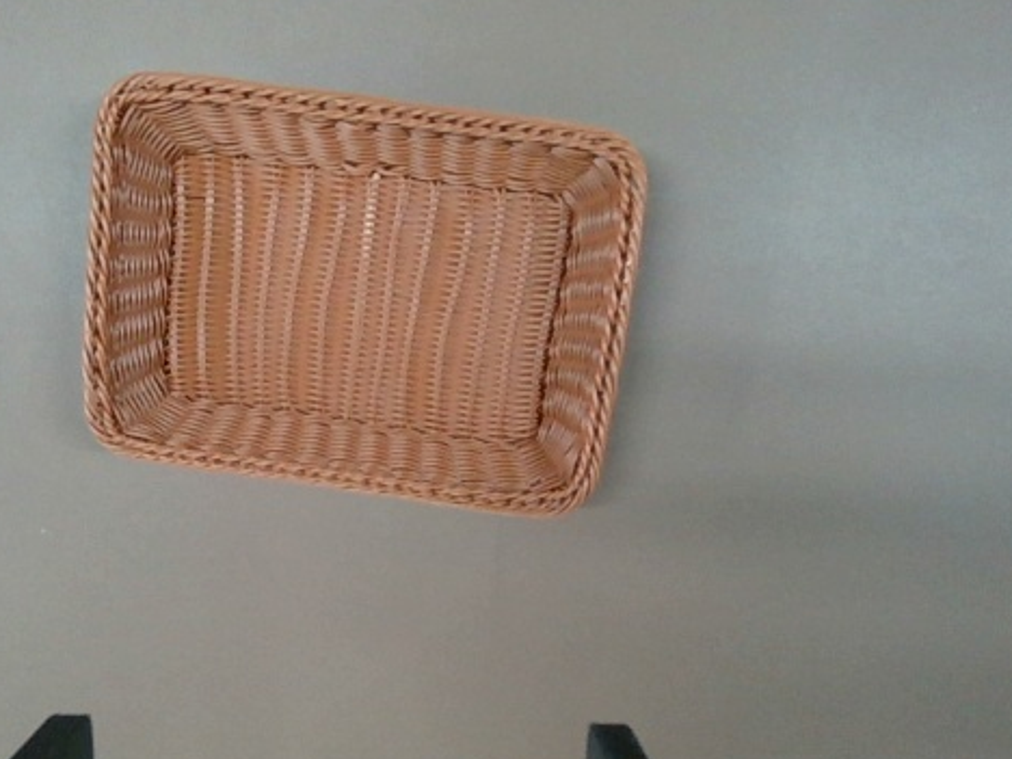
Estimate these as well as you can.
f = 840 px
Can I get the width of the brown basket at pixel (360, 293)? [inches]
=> Maybe 9.4 inches.
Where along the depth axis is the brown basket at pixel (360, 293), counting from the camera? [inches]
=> Approximately 22.6 inches.
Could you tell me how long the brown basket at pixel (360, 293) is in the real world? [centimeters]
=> Roughly 33.7 centimeters at its longest.
